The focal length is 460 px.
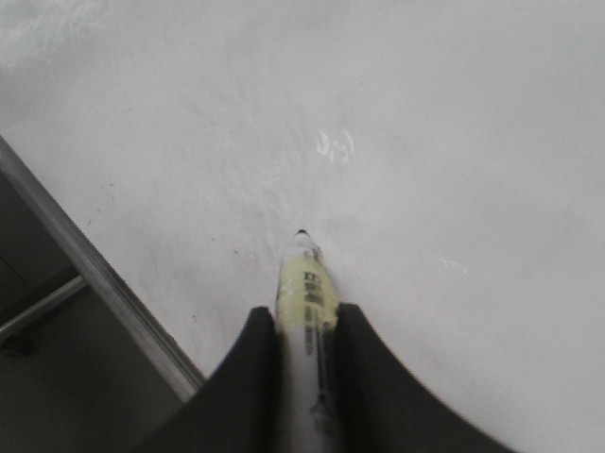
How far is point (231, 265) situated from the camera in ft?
0.80

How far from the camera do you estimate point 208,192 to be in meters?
0.25

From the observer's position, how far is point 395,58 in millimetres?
195

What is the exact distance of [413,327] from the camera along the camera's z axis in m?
0.19

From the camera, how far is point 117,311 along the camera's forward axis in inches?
11.07

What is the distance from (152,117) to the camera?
278 millimetres

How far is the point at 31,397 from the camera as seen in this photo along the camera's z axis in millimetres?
1200

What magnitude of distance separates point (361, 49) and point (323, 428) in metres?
0.16

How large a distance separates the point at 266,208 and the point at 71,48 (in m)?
0.20

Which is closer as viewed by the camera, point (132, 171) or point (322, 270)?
point (322, 270)

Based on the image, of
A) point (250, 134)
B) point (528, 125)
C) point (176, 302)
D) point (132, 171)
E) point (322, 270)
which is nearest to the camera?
point (528, 125)

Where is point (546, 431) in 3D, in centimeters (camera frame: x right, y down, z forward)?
(8.4, 7.6, 16.4)

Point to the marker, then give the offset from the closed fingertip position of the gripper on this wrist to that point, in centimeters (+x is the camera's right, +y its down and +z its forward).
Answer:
(304, 282), offset (-0.1, -1.4, 0.5)

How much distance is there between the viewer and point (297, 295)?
0.12 meters

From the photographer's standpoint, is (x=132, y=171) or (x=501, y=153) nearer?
(x=501, y=153)

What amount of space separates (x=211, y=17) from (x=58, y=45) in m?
0.15

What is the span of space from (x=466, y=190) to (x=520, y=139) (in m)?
0.03

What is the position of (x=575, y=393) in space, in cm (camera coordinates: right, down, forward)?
(9.2, 6.0, 15.9)
